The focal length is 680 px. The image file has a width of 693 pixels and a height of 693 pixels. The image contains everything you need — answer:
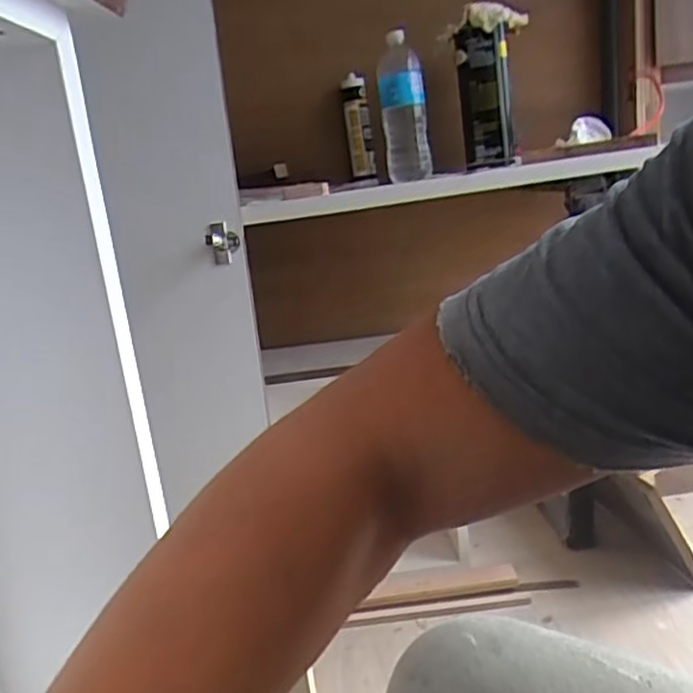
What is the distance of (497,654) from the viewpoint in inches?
16.81

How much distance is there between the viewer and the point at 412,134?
119.3 centimetres

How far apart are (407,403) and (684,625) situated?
1.093 m

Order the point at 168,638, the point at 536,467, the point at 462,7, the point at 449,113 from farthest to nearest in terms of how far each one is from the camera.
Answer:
the point at 449,113
the point at 462,7
the point at 536,467
the point at 168,638

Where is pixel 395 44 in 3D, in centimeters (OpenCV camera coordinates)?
(8.2, -50.8, 114.9)

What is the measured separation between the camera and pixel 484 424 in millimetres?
262

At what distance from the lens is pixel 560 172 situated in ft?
3.537

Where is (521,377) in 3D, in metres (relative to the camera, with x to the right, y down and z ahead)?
(0.066, 0.012, 0.259)

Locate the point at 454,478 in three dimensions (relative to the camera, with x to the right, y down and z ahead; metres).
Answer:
(0.043, 0.052, 0.269)

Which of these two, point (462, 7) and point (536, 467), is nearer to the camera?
point (536, 467)

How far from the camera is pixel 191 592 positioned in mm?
241

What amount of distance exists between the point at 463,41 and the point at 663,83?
0.419 metres

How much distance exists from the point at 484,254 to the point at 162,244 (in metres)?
0.683

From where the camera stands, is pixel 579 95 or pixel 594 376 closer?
pixel 594 376

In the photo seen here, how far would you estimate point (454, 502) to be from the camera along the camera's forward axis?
0.896 ft

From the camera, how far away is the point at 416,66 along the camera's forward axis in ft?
3.903

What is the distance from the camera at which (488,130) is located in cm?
119.1

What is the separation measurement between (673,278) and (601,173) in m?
0.931

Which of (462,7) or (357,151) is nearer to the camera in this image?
(462,7)

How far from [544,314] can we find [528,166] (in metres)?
0.934

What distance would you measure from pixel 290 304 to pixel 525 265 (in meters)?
1.187

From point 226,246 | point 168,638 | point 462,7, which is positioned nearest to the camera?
point 168,638

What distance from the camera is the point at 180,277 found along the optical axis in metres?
1.003
